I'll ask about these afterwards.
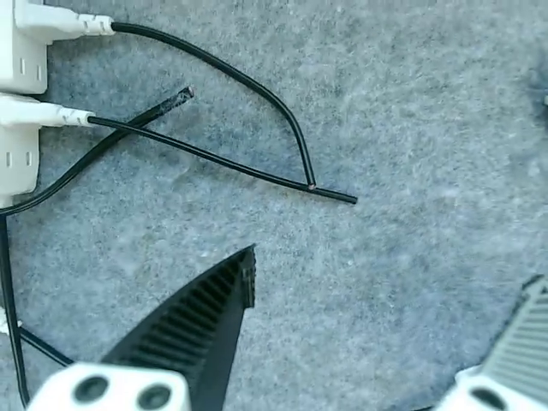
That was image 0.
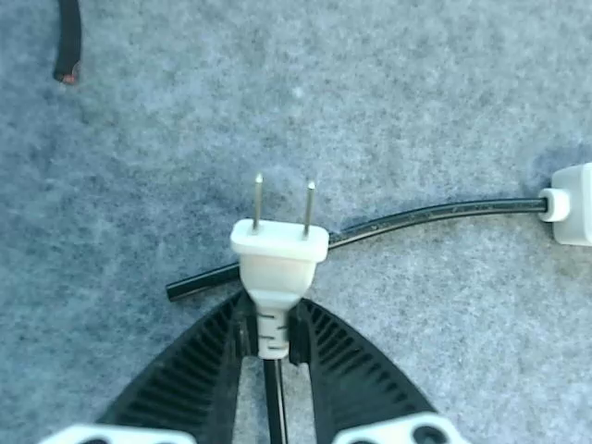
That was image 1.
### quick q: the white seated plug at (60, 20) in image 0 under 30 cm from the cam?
yes

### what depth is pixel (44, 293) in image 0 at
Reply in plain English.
It's roughly 21.7 cm from the lens.

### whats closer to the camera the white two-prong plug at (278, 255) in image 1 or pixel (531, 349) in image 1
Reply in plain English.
The white two-prong plug at (278, 255) in image 1 is the nearer one.

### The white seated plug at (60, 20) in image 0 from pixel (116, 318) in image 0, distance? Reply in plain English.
About 15.1 cm.

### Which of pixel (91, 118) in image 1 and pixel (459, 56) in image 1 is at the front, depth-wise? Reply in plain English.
That's pixel (91, 118) in image 1.

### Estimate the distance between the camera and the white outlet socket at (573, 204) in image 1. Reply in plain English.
Roughly 14.5 cm from the viewpoint.

